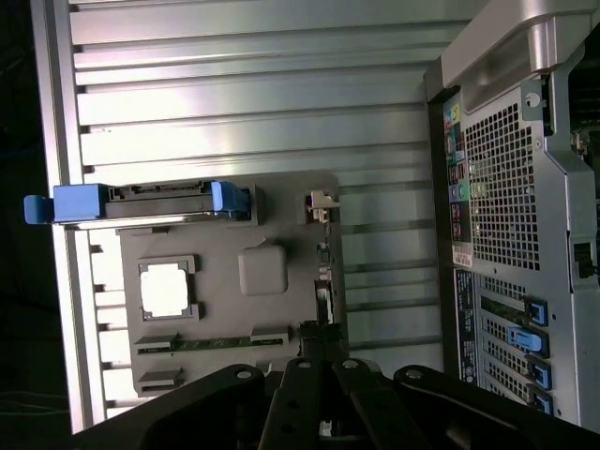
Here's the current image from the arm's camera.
Q1. I'd like the distance from the camera to the surface at <572, 230>.
A1. Relative to the camera, the surface at <572, 230> sits at a depth of 20.5 centimeters.

Q2. Which sits in front relative to the camera, the grey holder @ <282, 207> or the gpu @ <324, 273>?
A2. Between the grey holder @ <282, 207> and the gpu @ <324, 273>, the lens is nearest to the gpu.

Q3. Which is nearer to the camera, would you say: the surface at <353, 258> or the surface at <35, 121>?
A3. Out of the surface at <353, 258> and the surface at <35, 121>, closest to the camera is the surface at <353, 258>.

Q4. By how much does the camera's distance to the surface at <380, 64> exceed its distance to the surface at <96, 210>?
A4. Behind the surface at <96, 210>, at a greater camera distance, sits the surface at <380, 64>, by 15.6 centimeters.

Q5. distance the grey holder @ <282, 207> and the gpu @ <324, 273>
A5. Between the grey holder @ <282, 207> and the gpu @ <324, 273>, the distance is 9.7 centimeters.

Q6. Is the separation between the surface at <597, 109> and the camera under 70 centimeters? Return a boolean.
A6. True

Q7. What depth would a depth sensor at the camera report for the surface at <106, 368>?
A7. The depth at the surface at <106, 368> is 37.7 centimeters.

